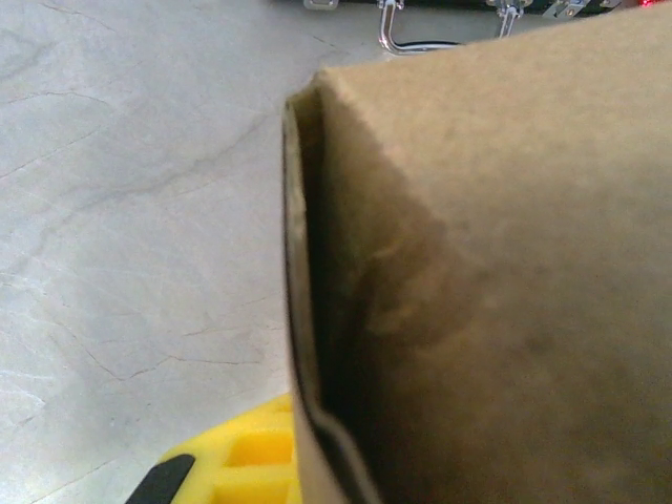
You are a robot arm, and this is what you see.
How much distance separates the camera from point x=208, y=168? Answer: Looks like 29.4 centimeters.
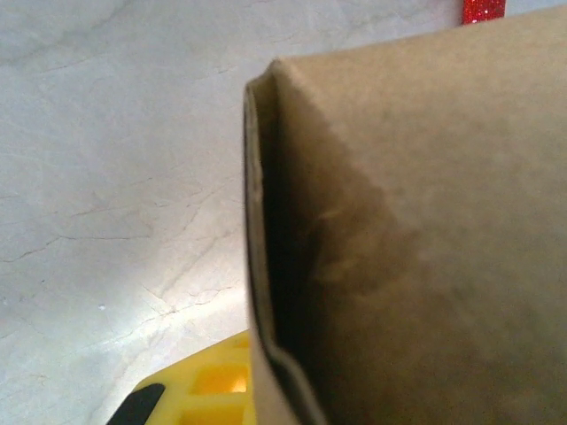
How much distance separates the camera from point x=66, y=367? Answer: Looks like 25.8 centimeters.
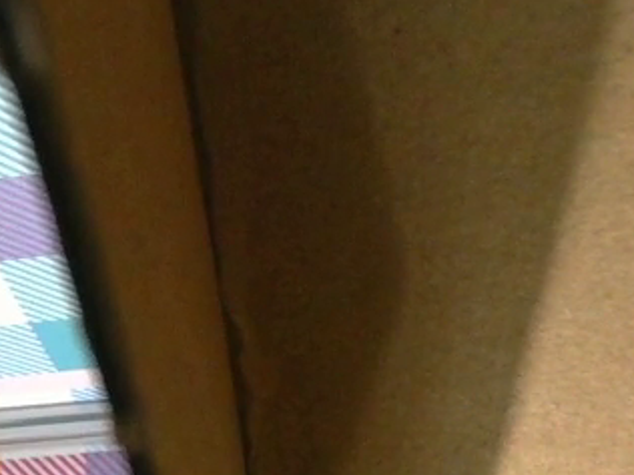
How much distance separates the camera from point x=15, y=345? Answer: Looks like 66.6 centimeters.
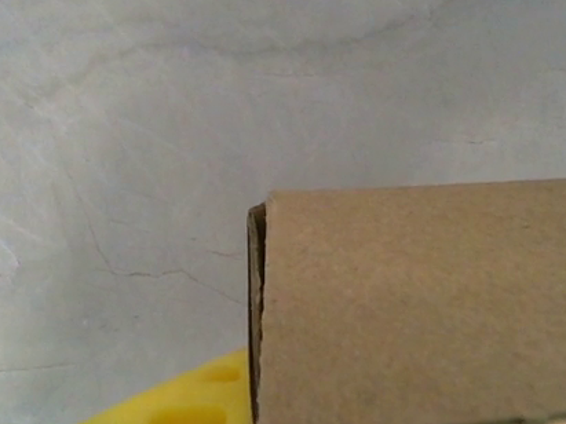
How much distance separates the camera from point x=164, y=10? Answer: Looks like 27.3 centimeters.
